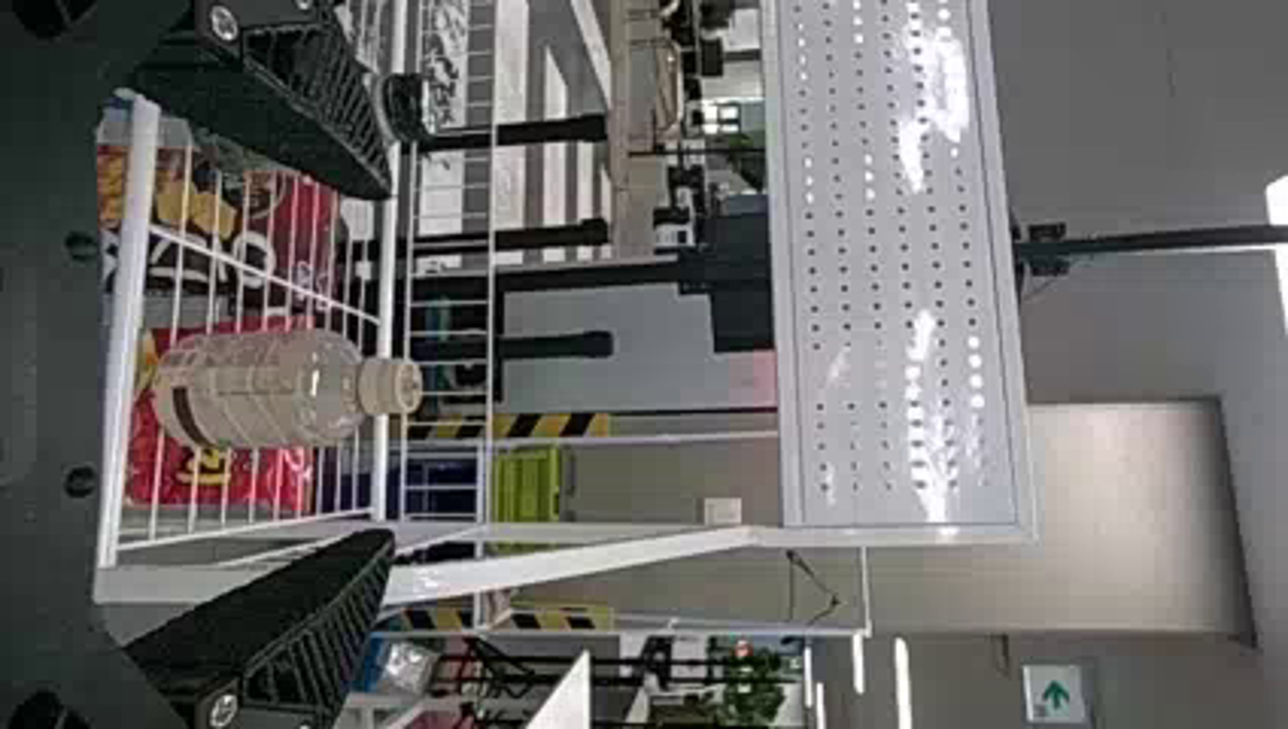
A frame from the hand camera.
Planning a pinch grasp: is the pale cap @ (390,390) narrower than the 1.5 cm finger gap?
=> No
